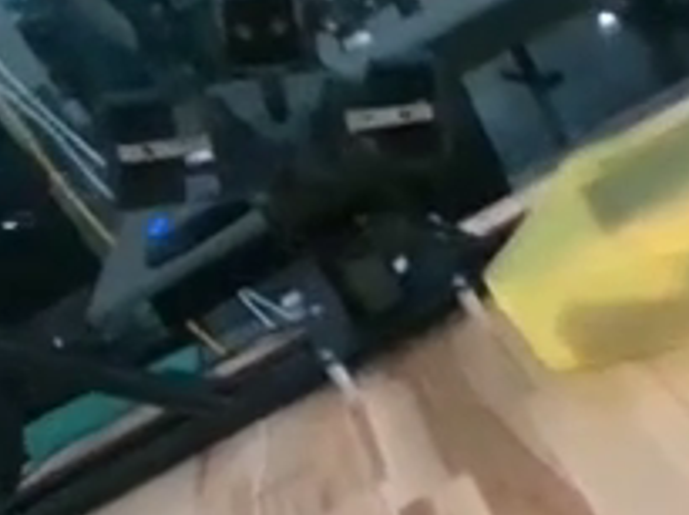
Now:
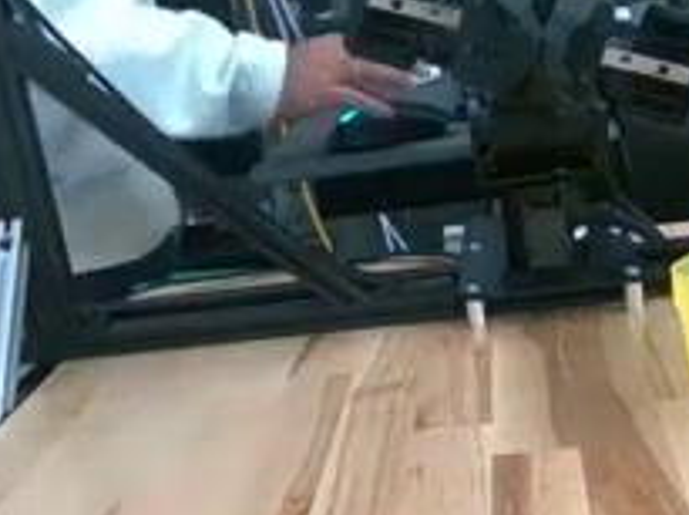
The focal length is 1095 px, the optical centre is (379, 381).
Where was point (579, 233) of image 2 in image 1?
[400, 266]
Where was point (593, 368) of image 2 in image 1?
[458, 388]
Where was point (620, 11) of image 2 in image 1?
[346, 71]
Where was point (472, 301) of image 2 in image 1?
[330, 366]
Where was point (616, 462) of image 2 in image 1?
[505, 474]
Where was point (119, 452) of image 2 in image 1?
out of view
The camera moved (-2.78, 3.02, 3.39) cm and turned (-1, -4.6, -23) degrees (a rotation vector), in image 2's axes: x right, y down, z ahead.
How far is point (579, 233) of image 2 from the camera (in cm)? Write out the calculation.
Same point in image 1: (400, 266)
Lens distortion: small
Corrected for the turn = (400, 266) rotated by (1, 4.6, 23) degrees = (534, 281)
Shift in y = 281 - 233 = 48 px
Pixels from centre = 281 - 381 = -100 px
Depth = (focal length × move down - pixels from centre × move ahead) / shift = (1095 × 3.02 - (-100) × 3.39) / 48 = (3306.9 - (-339)) / 48 = 3645.9 / 48 = 76.0 cm
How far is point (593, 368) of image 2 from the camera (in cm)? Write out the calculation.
Same point in image 1: (458, 388)
Lens distortion: small
Corrected for the turn = (458, 388) rotated by (1, 4.6, 23) degrees = (539, 417)
Shift in x = 539 - 593 = -54 px
Pixels from centre = 539 - 379 = 160 px
Depth = (focal length × move right - pixels from centre × move ahead) / shift = (1095 × (-2.78) - 160 × 3.39) / (-54) = (-3044.1 - 542.4) / (-54) = -3586.5 / (-54) = 66.4 cm
